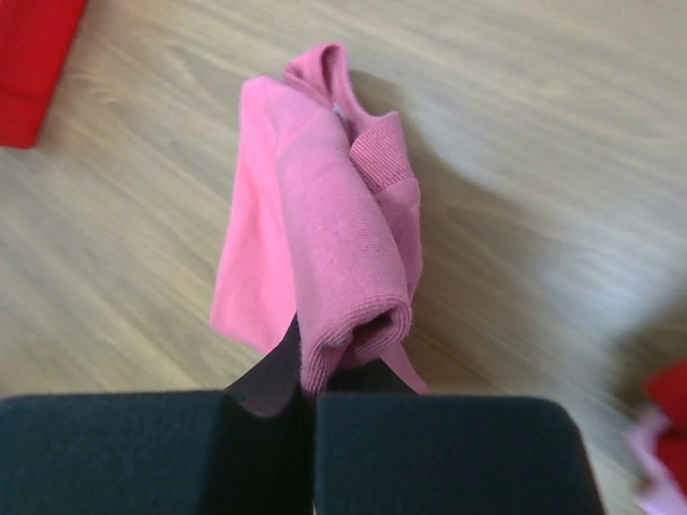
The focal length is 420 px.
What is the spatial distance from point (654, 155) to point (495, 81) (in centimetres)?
10.3

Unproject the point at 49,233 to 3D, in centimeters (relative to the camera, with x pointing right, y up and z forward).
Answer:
(-32.6, 2.9, 45.8)

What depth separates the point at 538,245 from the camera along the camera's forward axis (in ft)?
0.87

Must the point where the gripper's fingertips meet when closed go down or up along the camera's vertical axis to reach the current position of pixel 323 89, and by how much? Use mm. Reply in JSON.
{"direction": "up", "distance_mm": 134}

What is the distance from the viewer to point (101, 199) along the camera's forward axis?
0.42 metres

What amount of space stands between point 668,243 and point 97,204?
479 mm

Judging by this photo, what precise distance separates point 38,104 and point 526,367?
52.4 centimetres

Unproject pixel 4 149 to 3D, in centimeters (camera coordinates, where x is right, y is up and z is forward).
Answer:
(-39.8, 12.8, 48.5)

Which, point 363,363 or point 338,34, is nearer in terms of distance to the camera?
point 363,363

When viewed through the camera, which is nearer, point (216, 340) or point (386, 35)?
point (386, 35)

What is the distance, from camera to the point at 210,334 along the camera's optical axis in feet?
1.22

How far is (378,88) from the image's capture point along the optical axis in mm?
302

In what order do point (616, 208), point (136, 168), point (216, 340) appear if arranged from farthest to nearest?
point (136, 168) → point (216, 340) → point (616, 208)

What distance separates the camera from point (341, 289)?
87mm

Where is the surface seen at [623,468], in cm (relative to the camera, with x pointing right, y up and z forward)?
(16.7, -12.6, 25.1)

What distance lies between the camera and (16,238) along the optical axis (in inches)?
19.00

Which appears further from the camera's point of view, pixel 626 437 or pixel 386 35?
pixel 386 35

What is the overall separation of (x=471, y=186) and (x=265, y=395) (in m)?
0.24

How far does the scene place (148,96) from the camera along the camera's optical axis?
1.280 ft

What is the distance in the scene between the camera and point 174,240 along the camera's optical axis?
385mm

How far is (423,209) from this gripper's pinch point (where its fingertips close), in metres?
0.17

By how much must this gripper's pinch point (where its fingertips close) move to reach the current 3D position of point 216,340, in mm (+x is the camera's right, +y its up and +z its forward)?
(-109, -52, 222)

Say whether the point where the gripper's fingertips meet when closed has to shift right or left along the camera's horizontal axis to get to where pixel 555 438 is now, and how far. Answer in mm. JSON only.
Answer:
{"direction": "right", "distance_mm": 22}

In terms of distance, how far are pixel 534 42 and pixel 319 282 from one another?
25.2cm

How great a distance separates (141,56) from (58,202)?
18.4 cm

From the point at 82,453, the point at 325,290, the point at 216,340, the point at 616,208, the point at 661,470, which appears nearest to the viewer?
the point at 82,453

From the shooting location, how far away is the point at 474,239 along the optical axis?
0.918 ft
